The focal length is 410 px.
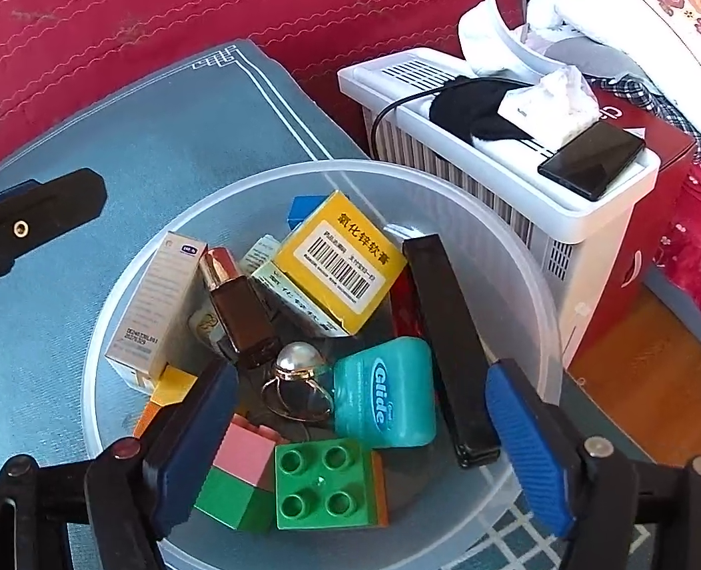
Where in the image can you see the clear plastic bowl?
(502,228)

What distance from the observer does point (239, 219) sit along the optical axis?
24.3cm

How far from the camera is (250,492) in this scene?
13.3 centimetres

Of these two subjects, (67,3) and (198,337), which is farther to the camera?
(67,3)

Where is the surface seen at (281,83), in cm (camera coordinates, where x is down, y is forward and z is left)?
(-22.1, 41.1, 7.8)

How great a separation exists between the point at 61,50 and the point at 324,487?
769 millimetres

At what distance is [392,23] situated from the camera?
2.418ft

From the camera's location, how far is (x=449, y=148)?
48.7cm

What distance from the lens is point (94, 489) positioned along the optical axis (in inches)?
2.32

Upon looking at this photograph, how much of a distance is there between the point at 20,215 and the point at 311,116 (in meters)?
0.30

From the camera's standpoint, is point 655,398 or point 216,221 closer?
point 216,221

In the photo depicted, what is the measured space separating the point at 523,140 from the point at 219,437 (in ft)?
1.54

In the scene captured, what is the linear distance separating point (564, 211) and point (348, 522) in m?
0.36

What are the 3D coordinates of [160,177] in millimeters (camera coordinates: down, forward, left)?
(-95, 333, 173)

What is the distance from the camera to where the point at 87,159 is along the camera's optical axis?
39.6cm

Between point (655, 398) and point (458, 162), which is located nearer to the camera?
point (458, 162)

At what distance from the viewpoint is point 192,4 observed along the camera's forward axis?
556mm

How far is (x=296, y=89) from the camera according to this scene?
40.1 cm
